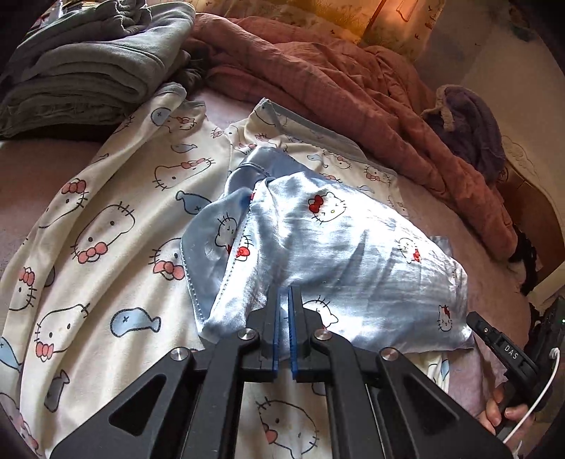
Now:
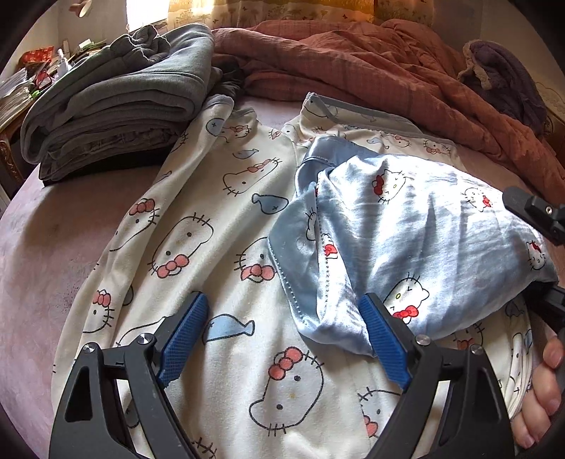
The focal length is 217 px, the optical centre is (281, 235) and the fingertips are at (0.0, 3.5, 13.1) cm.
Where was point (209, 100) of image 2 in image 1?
[164, 86]
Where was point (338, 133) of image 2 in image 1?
[279, 143]
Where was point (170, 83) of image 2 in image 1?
[132, 62]
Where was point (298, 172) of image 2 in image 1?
[231, 176]
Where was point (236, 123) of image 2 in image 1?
[184, 114]
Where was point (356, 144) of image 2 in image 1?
[293, 159]
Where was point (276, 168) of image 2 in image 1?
[208, 169]
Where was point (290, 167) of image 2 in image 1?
[221, 170]
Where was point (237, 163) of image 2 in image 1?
[173, 156]
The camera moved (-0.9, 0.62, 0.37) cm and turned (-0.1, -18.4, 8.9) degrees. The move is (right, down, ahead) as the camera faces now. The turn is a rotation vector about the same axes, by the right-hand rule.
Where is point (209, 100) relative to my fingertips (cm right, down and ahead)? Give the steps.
In image 1: (164, 86)
Lens distortion: too large to triangulate
Estimated depth ≈ 16.5 cm
Right of the camera ≈ -6.6 cm
Down from the camera ≈ -12.6 cm
From the fingertips = (right, down, depth) − fingertips = (-6.6, -12.6, 16.5) − (0.0, 3.5, 13.1) = (-6.6, -16.1, 3.4) cm
Would the fingertips close on that exact spot? no
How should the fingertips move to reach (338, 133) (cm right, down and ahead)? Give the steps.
In image 1: (279, 143)
Lens distortion: too large to triangulate
Estimated depth ≈ 22.8 cm
Right of the camera ≈ 6.6 cm
Down from the camera ≈ -12.0 cm
From the fingertips = (right, down, depth) − fingertips = (6.6, -12.0, 22.8) − (0.0, 3.5, 13.1) = (6.6, -15.5, 9.7) cm
Would the fingertips close on that exact spot? no
